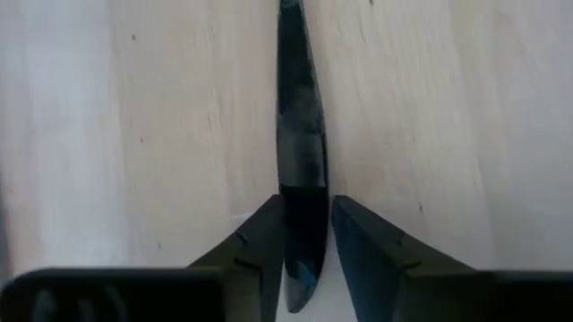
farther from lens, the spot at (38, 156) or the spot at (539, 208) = the spot at (38, 156)
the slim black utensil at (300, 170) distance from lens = 8.8 centimeters
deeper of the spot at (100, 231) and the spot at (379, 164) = the spot at (100, 231)
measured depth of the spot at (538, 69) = 7.8 centimeters
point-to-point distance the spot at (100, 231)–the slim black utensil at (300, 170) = 7.8 centimeters
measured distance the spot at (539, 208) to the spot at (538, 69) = 3.8 centimeters
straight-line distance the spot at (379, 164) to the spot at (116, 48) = 10.0 centimeters
